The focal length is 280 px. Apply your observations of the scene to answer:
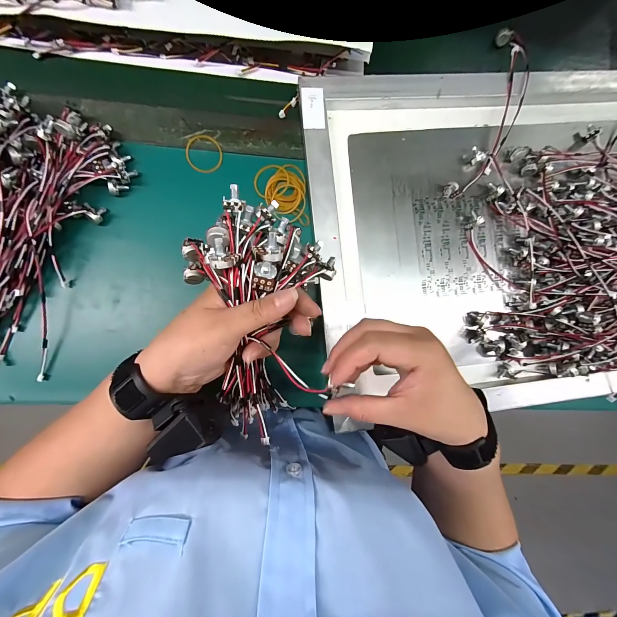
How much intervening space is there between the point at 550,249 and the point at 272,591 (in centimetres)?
43.4

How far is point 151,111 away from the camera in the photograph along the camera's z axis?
32.8 cm

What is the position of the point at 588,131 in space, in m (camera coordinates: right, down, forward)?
(0.372, -0.235, 0.369)

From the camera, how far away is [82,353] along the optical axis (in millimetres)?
318

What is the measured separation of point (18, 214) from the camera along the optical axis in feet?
0.914

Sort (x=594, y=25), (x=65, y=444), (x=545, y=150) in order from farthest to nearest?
(x=594, y=25)
(x=545, y=150)
(x=65, y=444)

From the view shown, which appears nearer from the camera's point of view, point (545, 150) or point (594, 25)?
point (545, 150)

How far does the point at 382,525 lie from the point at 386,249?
0.929 feet

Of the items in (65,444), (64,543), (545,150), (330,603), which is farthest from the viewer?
(545,150)

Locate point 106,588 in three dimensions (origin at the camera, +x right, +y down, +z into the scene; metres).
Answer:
(-0.100, 0.138, 0.137)

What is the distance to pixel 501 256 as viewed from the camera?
0.366 meters

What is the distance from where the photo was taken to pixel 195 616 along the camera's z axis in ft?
0.440

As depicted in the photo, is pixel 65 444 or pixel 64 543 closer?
pixel 64 543

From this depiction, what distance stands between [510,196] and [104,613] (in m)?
0.507

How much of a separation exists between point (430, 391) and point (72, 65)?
1.759 feet

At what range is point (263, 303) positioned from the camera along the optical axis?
20.5 cm

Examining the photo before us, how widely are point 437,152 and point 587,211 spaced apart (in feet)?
0.670

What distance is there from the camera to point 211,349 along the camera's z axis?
19.8 centimetres

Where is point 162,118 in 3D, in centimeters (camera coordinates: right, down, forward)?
(-17.3, -22.5, 32.9)

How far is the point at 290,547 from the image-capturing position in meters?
0.167

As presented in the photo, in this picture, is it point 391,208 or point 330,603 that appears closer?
point 330,603

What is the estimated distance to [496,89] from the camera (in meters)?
0.350

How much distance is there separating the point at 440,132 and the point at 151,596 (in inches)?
19.69
